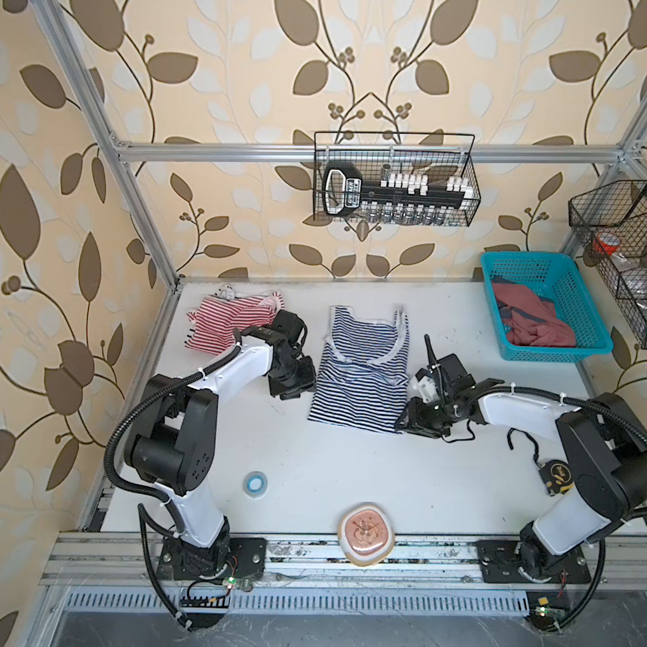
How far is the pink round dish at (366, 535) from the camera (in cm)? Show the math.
Edges: (337, 535), (396, 535)
Real size: about 11.1 cm
Size in the image = 396 - 337 = 59 px
Focal length: about 400 px
Depth = focal length * real size / size in the image = 400 * 11.1 / 59 = 75.3 cm
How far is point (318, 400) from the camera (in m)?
0.951
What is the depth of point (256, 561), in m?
0.751
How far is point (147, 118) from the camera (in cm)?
89.2
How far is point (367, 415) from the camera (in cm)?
93.3
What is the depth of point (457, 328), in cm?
110.5
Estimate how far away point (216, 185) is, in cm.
101.1
